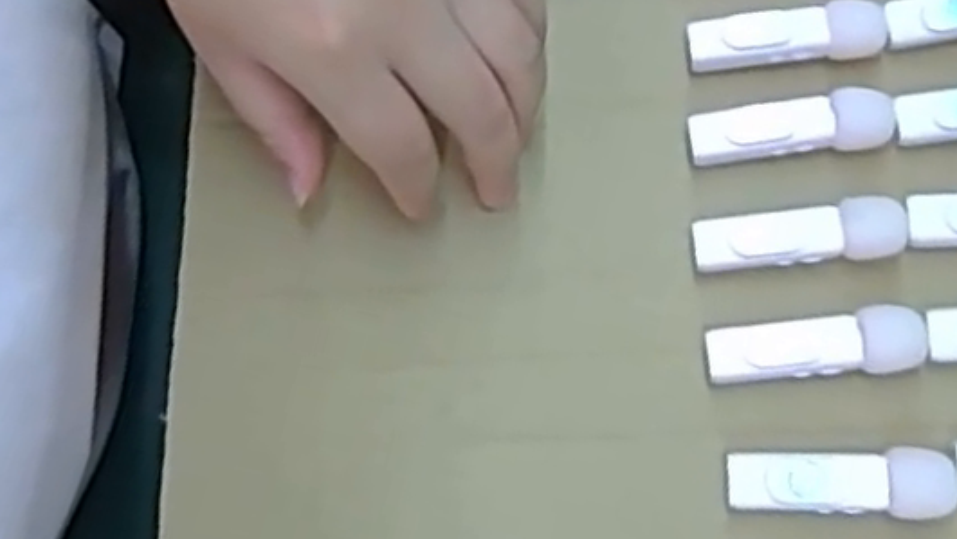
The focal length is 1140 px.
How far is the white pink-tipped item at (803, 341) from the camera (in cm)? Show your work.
Edge pixels: (705, 352), (927, 336)
Real span ≈ 6.7 cm
Span in pixels = sqrt((927 - 705)^2 + (352 - 336)^2) = 223 px
Distance from the camera = focal length * real span / span in pixels = 1140 * 6.7 / 223 = 34.3 cm
